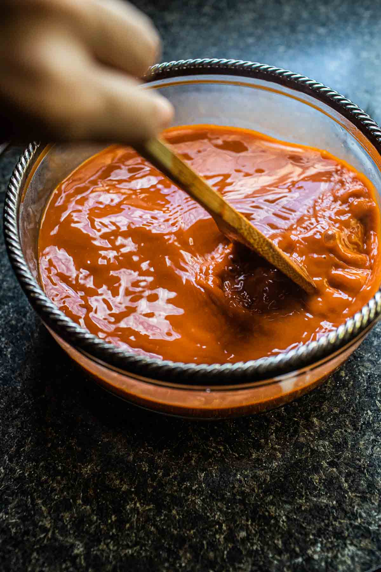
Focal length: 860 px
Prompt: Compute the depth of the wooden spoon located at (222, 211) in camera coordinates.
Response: 21.7 inches

